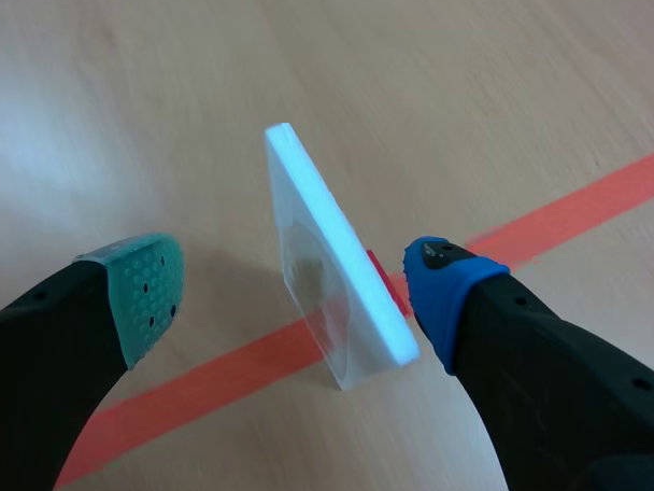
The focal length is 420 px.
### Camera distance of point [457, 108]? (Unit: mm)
227 mm

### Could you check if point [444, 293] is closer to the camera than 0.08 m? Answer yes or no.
No

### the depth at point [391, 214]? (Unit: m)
0.207 m

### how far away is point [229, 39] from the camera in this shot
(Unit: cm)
24.9 cm

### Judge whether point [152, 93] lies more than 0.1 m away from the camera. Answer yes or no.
Yes

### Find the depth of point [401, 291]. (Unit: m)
0.194 m

